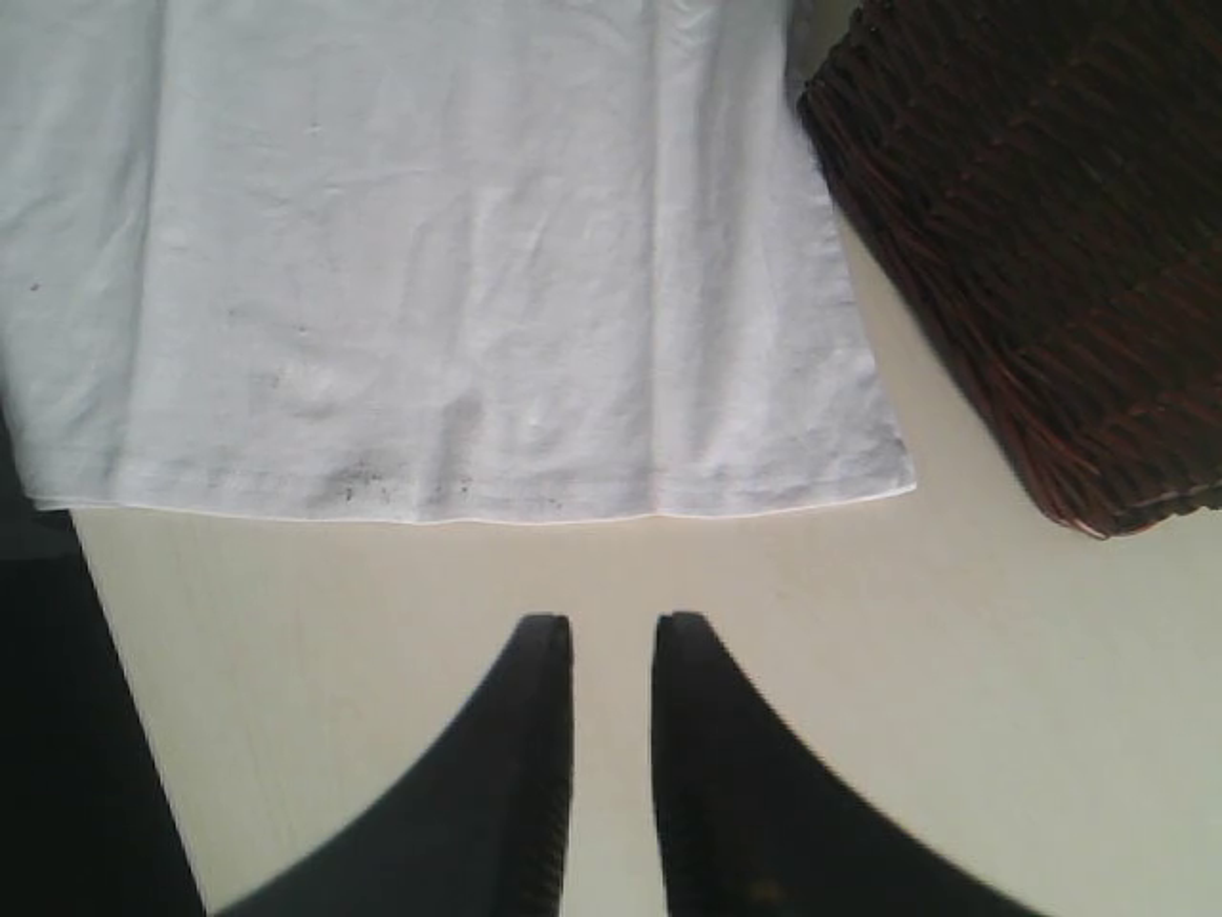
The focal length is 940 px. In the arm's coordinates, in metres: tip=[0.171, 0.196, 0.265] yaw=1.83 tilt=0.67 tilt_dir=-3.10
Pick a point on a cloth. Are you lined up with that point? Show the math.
Cloth: at (354, 258)
Spot straight below the gripper: (480, 698)
Offset right in the image ≈ -0.066 m
Offset up in the image ≈ 0.188 m
Image right, in the arm's axes = (cos(yaw), sin(yaw)) = (cos(1.83), sin(1.83)) = (-0.256, 0.967)
Image up, in the arm's axes = (-sin(yaw), cos(yaw)) = (-0.967, -0.256)
Move = offset right * image right + offset up * image up = -0.066 * (-0.256, 0.967) + 0.188 * (-0.967, -0.256) = (-0.165, -0.112) m
Goal = tip + move = (0.171, 0.196) + (-0.165, -0.112) = (0.006, 0.084) m
Length of the move = sqrt((-0.165)^2 + (-0.112)^2) = 0.199 m
Lined up (within 0.02 m)? 0.199 >= 0.02, so no
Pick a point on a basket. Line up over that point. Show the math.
Basket: at (1020, 151)
Spot straight below the gripper: (480, 698)
Offset right in the image ≈ 0.182 m
Offset up in the image ≈ 0.197 m
Image right, in the arm's axes = (cos(yaw), sin(yaw)) = (cos(1.83), sin(1.83)) = (-0.256, 0.967)
Image up, in the arm's axes = (-sin(yaw), cos(yaw)) = (-0.967, -0.256)
Move = offset right * image right + offset up * image up = 0.182 * (-0.256, 0.967) + 0.197 * (-0.967, -0.256) = (-0.237, 0.126) m
Goal = tip + move = (0.171, 0.196) + (-0.237, 0.126) = (-0.066, 0.322) m
Length of the move = sqrt((-0.237)^2 + 0.126^2) = 0.268 m
Lined up before the move (within 0.02 m)? 0.268 >= 0.02, so no
